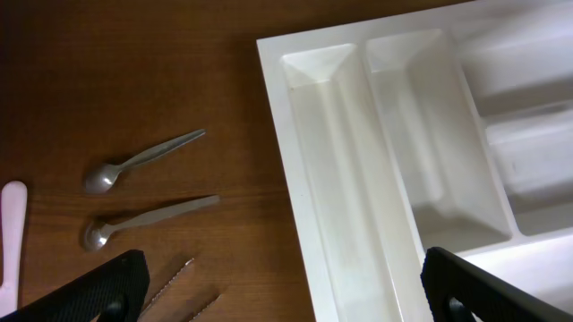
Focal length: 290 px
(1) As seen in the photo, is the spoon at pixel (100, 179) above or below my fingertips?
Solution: above
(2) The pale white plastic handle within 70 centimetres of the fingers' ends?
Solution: yep
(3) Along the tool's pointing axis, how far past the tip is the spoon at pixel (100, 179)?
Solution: 17.1 centimetres
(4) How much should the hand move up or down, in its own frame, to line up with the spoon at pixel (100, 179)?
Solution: 6.5 centimetres down
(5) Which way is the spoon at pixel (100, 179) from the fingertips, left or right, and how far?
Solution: 18.0 centimetres left
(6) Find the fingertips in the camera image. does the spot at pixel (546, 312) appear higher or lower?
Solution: lower
